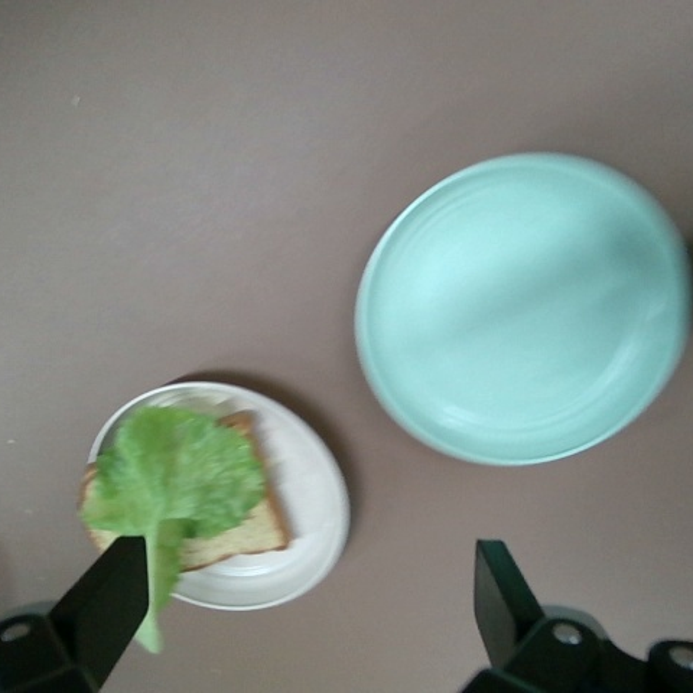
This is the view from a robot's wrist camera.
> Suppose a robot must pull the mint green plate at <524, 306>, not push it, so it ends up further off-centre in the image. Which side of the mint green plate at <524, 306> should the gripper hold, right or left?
Right.
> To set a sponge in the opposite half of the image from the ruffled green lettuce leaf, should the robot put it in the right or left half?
Right.
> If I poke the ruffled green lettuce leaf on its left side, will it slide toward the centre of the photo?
Yes.
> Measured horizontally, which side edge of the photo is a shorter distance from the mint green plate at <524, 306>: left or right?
Right.
